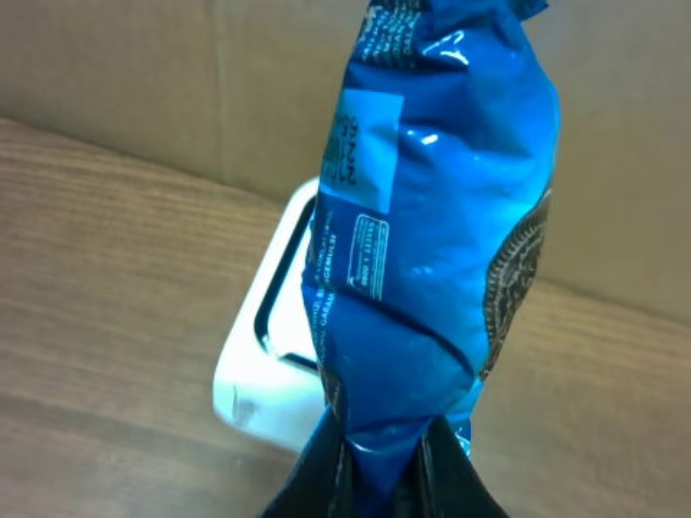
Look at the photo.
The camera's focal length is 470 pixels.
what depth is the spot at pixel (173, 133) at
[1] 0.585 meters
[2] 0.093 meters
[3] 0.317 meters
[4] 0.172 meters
[3]
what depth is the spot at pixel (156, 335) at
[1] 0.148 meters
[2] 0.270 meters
[2]
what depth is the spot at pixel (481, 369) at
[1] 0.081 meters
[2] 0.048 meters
[1]
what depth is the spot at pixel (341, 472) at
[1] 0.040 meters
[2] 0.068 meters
[2]
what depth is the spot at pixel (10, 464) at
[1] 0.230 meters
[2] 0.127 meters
[1]
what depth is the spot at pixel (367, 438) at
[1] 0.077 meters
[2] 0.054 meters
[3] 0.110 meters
[1]
